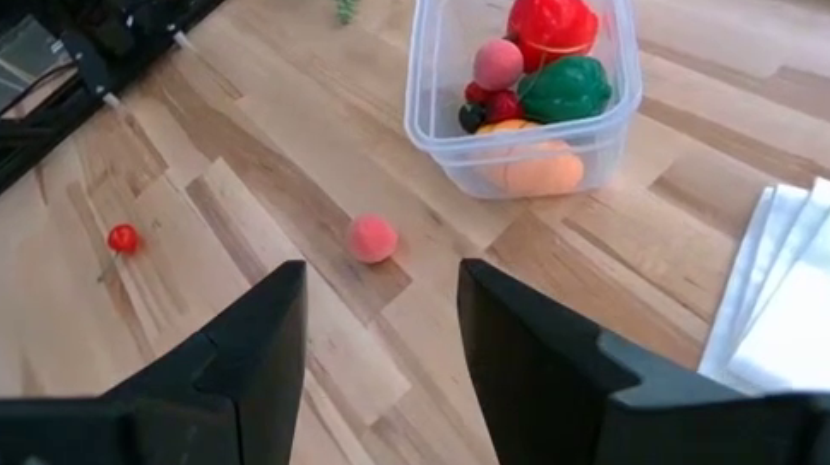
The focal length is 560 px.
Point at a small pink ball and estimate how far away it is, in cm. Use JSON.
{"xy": [500, 60], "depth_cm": 36.7}
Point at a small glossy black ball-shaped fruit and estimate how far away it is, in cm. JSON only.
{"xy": [473, 111], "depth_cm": 38.3}
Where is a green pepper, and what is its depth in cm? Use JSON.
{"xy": [563, 93], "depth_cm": 33.6}
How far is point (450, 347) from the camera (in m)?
0.326
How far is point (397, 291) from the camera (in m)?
0.361
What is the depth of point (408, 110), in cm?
32.1
